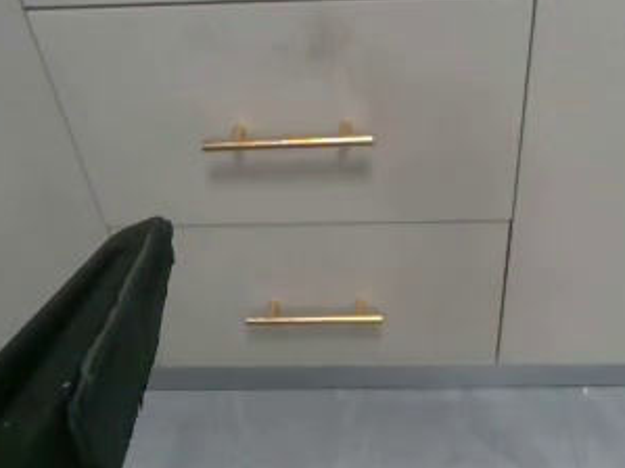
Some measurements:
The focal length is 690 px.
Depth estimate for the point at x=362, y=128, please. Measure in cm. Approximately 64.6 centimetres.
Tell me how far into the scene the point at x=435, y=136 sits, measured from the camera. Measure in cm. 64.7 centimetres from the camera.
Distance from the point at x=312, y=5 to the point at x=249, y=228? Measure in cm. ~26.1 centimetres
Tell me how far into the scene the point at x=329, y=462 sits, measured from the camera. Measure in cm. 82.2 centimetres from the camera.
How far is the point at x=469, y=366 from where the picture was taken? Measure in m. 0.861 metres, roughly.
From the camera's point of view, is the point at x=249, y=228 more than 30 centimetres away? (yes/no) Yes.
